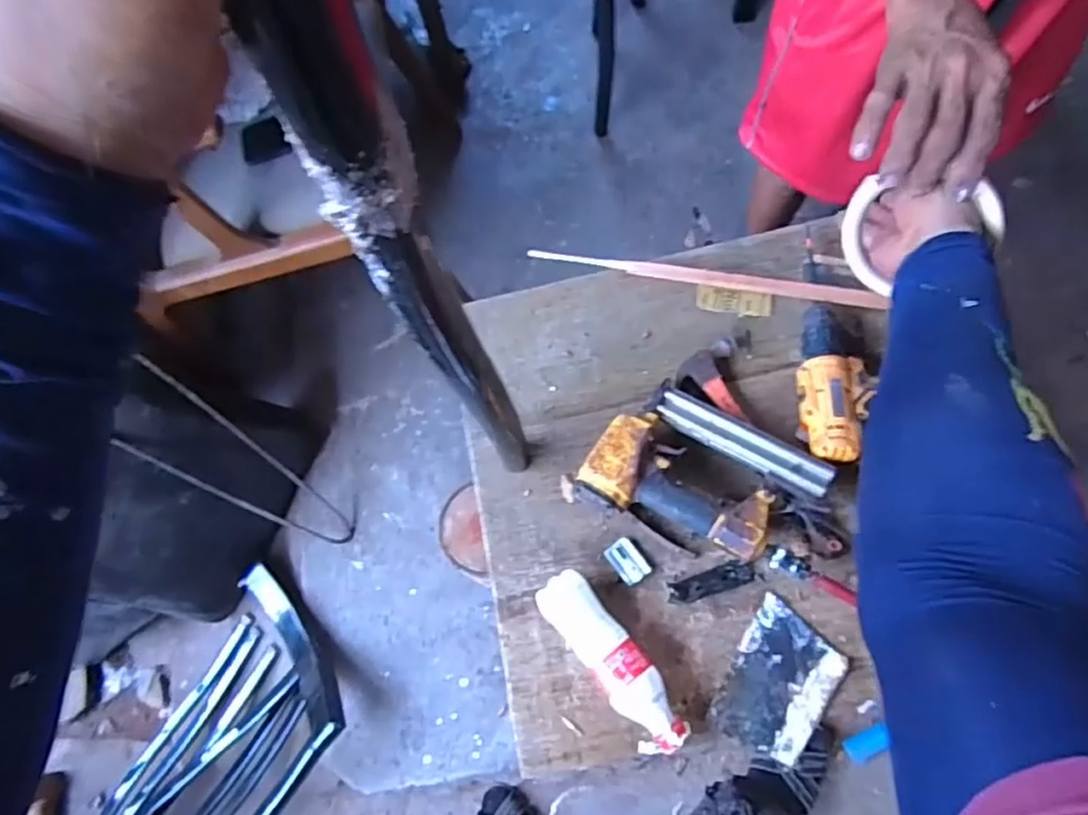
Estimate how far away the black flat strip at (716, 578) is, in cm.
70.5
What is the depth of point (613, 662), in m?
0.644
